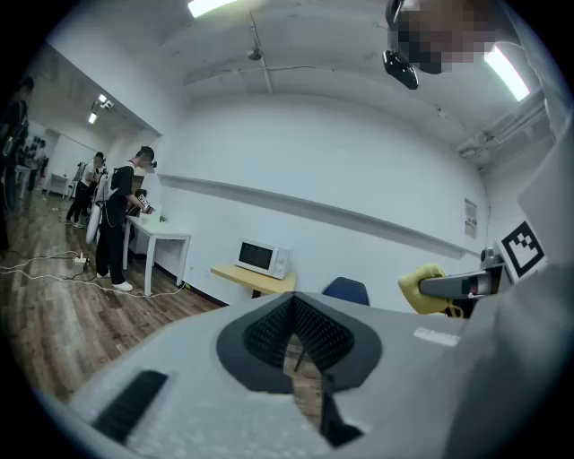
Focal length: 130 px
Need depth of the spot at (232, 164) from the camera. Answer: It's about 1519 mm away.
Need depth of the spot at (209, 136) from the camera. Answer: It's about 1639 mm away.
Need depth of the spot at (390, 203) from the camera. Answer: It's about 1267 mm away.
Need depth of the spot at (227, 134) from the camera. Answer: It's about 1593 mm away.
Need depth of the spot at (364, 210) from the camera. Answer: It's about 1293 mm away.
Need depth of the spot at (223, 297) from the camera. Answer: It's about 1524 mm away.
